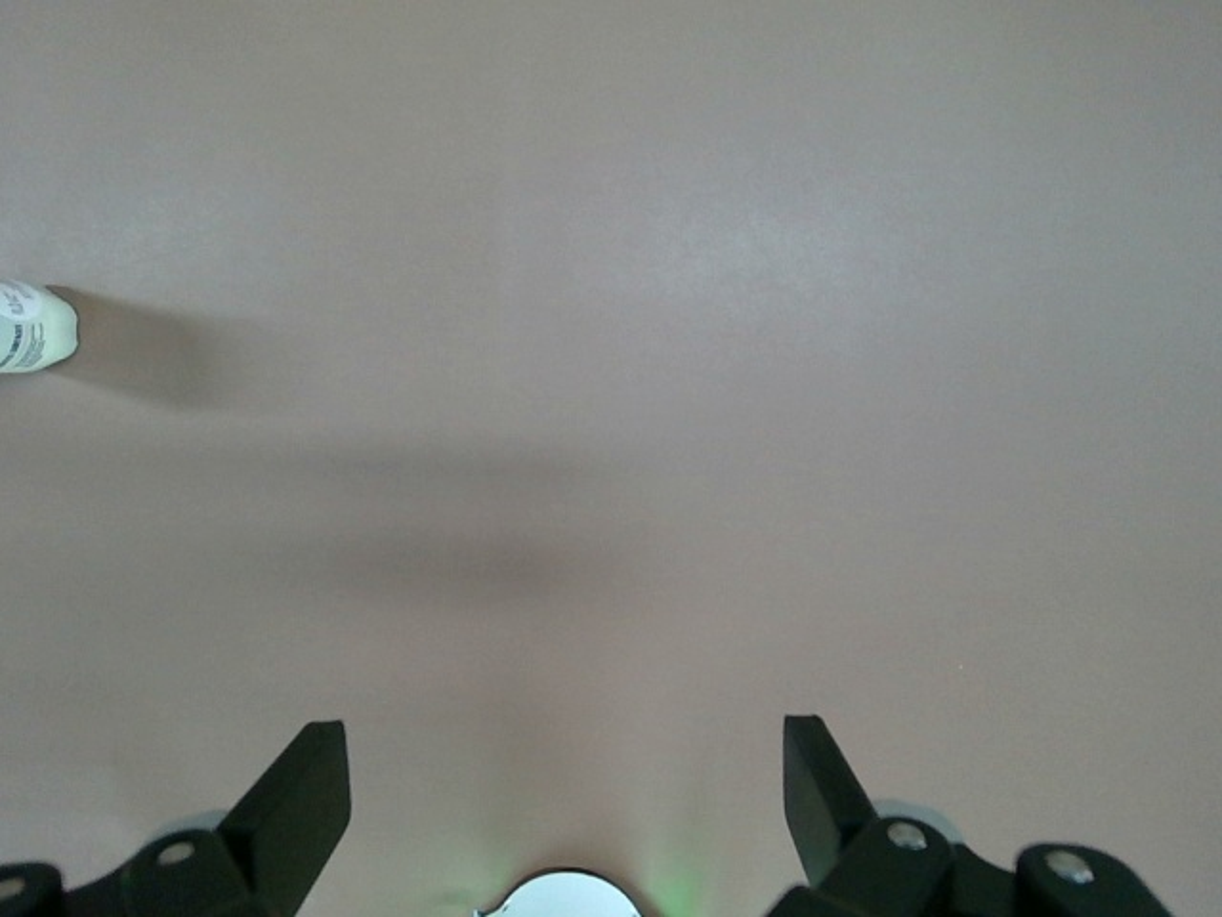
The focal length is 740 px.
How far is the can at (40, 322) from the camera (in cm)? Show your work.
Actual size: about 6.7 cm
Endpoints: (40, 287), (40, 369)
Size in the image = 369 - 287 = 82 px
Depth = focal length * actual size / size in the image = 740 * 6.7 / 82 = 60.5 cm
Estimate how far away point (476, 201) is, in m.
0.603
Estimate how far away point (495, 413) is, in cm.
63.3
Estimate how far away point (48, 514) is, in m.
0.659
